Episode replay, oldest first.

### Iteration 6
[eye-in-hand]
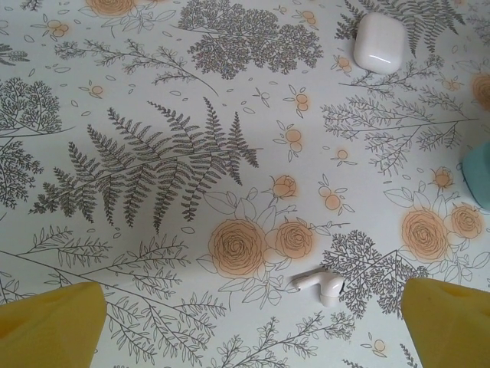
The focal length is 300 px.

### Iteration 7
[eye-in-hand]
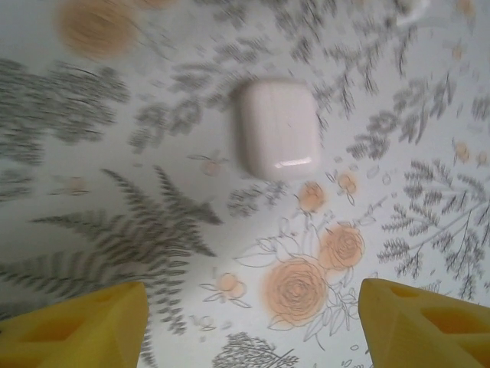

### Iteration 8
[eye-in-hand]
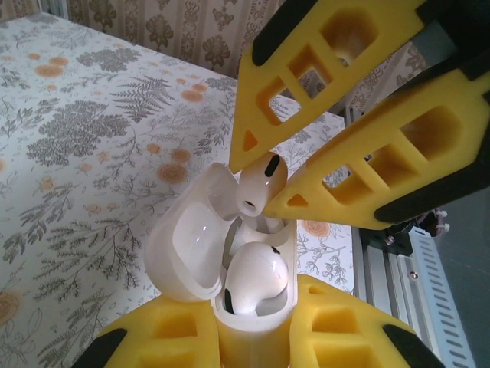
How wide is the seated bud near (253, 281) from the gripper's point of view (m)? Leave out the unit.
0.016
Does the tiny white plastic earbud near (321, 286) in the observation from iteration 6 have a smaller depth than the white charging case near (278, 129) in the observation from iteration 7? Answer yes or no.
No.
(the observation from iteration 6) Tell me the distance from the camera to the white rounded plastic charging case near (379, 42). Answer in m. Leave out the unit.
0.262
